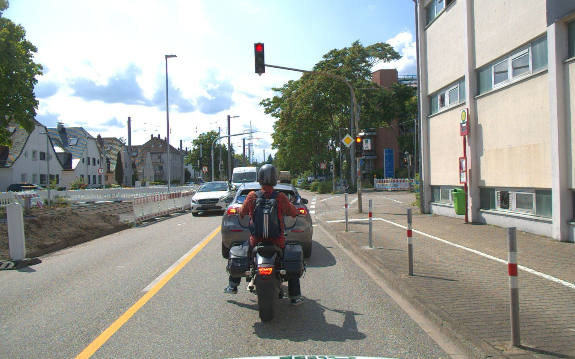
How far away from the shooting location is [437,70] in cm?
1718

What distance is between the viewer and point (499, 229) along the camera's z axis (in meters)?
12.2

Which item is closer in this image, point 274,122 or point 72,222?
point 72,222

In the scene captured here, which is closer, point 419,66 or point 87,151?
point 419,66

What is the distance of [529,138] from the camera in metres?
11.2

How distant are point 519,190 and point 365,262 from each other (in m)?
5.26

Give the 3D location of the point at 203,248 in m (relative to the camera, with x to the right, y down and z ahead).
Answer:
(-1.96, 1.51, 10.68)

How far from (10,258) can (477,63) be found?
12.6 metres

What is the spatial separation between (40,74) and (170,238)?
19.9 m

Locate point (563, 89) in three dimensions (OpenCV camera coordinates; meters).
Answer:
(5.48, -1.67, 9.78)

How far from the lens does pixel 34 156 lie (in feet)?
198

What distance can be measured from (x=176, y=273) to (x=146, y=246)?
12.2ft

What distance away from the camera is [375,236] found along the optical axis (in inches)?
473

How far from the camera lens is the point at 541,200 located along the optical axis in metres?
10.9

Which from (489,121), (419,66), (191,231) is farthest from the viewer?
(419,66)

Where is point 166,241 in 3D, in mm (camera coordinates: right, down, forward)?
(-3256, 1599, 12520)

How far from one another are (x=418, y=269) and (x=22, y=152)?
2356 inches

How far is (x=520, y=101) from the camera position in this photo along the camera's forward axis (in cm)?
1158

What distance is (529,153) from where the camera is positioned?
1127 cm

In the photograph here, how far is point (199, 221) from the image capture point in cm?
1876

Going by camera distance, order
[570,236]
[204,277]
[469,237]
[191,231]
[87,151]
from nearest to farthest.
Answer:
[204,277] < [570,236] < [469,237] < [191,231] < [87,151]

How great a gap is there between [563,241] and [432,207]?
8460 millimetres

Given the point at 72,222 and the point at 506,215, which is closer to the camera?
the point at 506,215
